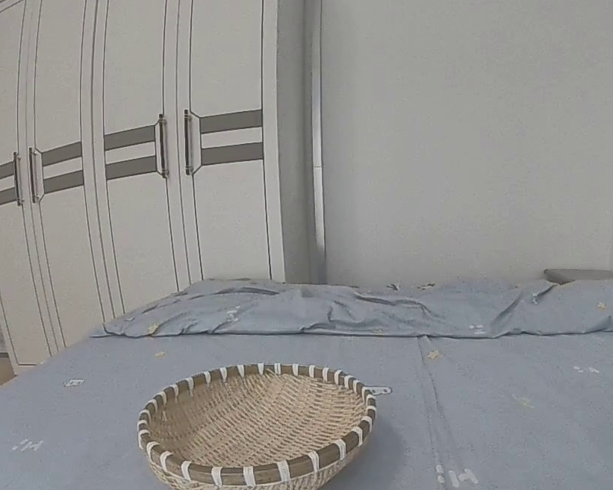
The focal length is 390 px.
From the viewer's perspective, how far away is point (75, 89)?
5.146ft

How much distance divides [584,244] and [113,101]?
7.455 feet

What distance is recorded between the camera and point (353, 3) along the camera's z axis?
1859 mm

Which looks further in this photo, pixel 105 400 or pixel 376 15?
pixel 376 15

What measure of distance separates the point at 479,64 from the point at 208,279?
159.5cm

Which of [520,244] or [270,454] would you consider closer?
[270,454]

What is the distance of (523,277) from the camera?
5.769 feet

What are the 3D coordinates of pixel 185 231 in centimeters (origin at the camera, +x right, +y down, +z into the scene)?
(-46.5, -6.1, 153.2)

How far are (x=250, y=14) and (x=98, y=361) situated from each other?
1.271m

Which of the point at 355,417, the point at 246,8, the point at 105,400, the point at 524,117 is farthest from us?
the point at 524,117

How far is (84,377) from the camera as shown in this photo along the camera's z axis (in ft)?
2.457

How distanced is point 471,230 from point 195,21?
59.34 inches

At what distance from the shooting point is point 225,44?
57.01 inches

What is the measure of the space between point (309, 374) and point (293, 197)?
3.941ft

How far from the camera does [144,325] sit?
40.73 inches

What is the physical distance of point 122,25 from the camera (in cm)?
150.9

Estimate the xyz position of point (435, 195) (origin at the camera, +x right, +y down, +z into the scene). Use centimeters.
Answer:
(61.5, -25.6, 184.9)

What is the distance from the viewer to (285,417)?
1.669ft

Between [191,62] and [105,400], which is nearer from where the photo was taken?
[105,400]

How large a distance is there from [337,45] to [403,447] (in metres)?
1.919

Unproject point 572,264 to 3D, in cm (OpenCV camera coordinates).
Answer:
(136.3, 4.2, 172.7)

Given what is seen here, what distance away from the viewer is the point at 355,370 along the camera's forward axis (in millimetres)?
676

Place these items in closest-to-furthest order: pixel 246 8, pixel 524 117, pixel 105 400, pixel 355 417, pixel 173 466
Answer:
pixel 173 466 < pixel 355 417 < pixel 105 400 < pixel 246 8 < pixel 524 117
